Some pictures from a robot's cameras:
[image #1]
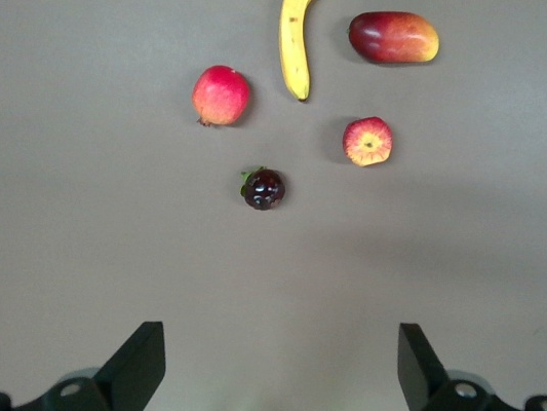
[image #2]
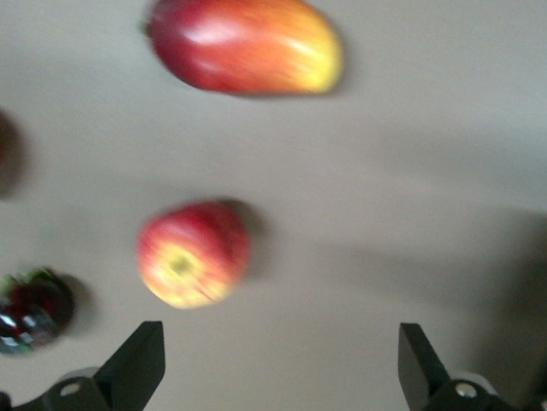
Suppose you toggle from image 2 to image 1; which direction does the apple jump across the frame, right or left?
Right
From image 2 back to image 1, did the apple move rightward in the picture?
Yes
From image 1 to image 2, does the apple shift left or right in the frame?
Left
